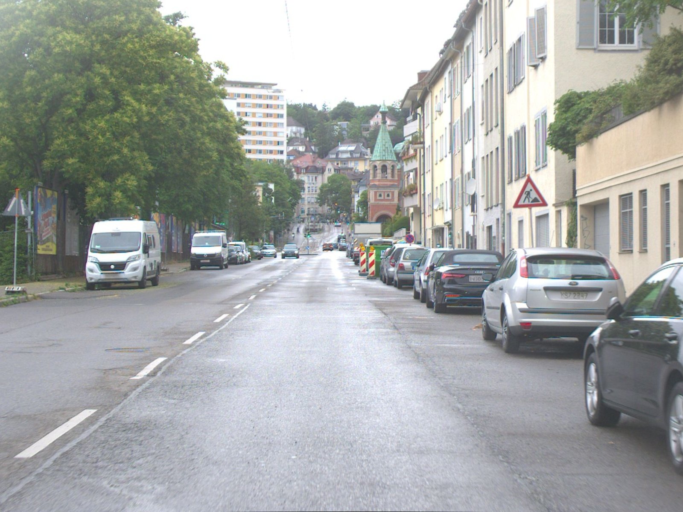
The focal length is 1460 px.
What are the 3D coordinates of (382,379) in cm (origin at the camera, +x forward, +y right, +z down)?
(1603, 45, 134)

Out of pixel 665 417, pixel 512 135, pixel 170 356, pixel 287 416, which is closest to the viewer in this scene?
pixel 665 417

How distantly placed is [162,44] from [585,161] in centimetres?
1952

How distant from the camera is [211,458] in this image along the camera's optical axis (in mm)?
10349

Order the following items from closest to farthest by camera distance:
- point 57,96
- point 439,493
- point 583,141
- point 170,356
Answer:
point 439,493, point 170,356, point 583,141, point 57,96

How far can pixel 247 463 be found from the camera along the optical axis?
999 cm

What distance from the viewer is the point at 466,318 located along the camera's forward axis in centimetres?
2833

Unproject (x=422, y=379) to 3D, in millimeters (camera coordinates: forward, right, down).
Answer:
(16093, 888, 1351)

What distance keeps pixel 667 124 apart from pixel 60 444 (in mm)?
23199

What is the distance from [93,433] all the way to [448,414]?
3250 mm

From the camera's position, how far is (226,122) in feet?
202

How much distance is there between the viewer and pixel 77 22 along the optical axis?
56424mm

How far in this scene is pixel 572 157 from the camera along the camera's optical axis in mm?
45786

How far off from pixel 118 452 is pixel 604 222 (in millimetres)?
32103

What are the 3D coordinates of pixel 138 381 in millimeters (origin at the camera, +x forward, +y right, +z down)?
(15605, -2166, 1327)

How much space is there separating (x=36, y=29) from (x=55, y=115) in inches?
187

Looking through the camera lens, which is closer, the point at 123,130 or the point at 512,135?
the point at 123,130

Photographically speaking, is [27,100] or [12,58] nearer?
[27,100]

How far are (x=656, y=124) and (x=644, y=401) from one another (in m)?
23.1

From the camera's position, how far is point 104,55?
185ft

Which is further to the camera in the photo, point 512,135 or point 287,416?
point 512,135

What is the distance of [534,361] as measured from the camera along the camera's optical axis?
19.5 m

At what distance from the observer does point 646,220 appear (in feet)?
112
